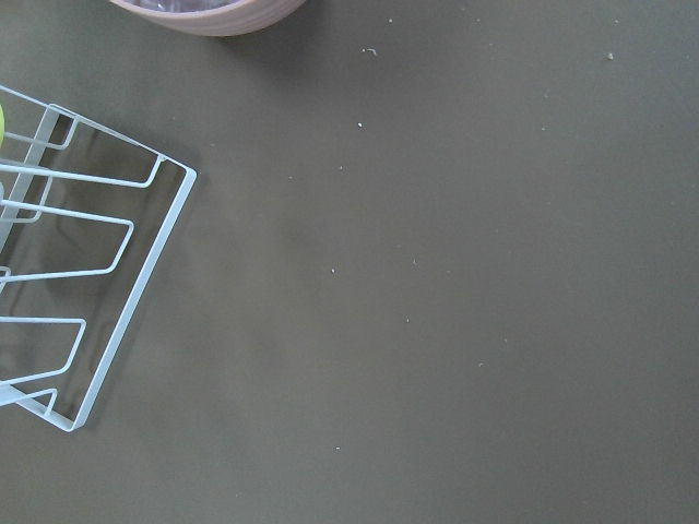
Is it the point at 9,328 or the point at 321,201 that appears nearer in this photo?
the point at 321,201

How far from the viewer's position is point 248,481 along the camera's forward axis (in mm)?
383

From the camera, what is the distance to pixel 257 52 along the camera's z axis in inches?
15.11

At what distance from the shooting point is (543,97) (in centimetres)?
35.8

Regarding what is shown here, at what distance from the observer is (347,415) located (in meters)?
0.37

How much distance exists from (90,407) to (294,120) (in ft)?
0.90

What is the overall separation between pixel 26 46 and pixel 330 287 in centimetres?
31.5

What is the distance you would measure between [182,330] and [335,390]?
12.6 centimetres

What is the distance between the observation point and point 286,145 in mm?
381

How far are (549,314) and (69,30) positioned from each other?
42.9 cm

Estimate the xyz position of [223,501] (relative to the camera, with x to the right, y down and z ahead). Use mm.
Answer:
(-96, 180, 385)

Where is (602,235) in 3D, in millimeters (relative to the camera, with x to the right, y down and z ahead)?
(175, -21, 352)

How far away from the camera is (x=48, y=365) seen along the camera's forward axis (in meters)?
0.41

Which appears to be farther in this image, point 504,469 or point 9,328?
point 9,328

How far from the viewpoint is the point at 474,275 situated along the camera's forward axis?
1.190 feet

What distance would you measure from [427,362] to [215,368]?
16.0 cm

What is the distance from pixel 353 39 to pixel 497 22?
104mm

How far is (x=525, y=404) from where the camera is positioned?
358 mm

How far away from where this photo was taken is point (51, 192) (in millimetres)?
404

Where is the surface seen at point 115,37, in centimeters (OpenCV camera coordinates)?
(-18.5, -17.9, 39.8)

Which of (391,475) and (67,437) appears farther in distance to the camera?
(67,437)
